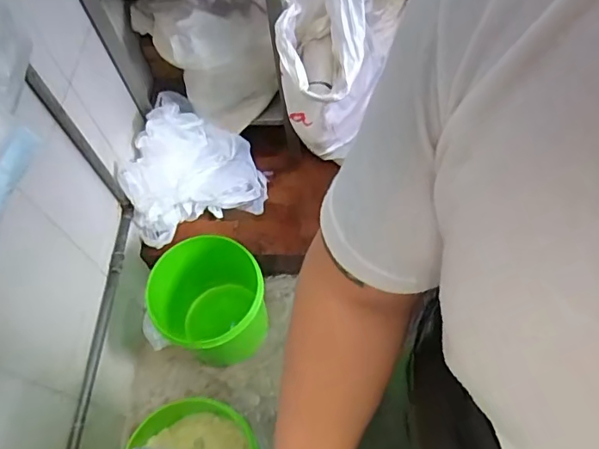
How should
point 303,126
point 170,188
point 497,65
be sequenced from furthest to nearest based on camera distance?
1. point 170,188
2. point 303,126
3. point 497,65

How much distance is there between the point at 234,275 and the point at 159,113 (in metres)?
0.510

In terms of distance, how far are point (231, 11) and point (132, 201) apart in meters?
0.556

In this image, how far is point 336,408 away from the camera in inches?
16.50

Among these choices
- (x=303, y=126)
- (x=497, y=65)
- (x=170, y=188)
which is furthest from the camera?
(x=170, y=188)

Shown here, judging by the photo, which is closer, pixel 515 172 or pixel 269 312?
pixel 515 172

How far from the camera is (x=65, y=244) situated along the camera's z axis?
3.829 ft

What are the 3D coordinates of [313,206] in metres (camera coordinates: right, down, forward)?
(0.044, -0.055, 1.570)

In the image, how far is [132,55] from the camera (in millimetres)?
1401

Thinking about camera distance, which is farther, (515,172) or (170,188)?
(170,188)

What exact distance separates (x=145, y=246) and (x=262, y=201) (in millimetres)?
368

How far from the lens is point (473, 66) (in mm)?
201

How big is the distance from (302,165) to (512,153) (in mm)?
1441

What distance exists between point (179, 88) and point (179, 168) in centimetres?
24.1

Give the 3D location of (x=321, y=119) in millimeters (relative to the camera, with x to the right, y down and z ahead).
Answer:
(51, -247, 1171)

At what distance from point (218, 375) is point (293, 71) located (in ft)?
2.802

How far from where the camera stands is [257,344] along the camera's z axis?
57.73 inches

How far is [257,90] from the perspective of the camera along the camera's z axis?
4.780ft

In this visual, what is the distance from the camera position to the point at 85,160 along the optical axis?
44.48 inches

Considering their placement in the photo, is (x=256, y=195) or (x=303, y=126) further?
(x=256, y=195)

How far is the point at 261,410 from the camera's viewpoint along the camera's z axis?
1.315m

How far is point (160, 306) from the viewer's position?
1430 mm

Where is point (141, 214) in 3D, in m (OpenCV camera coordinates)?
(-0.434, -0.027, 1.376)
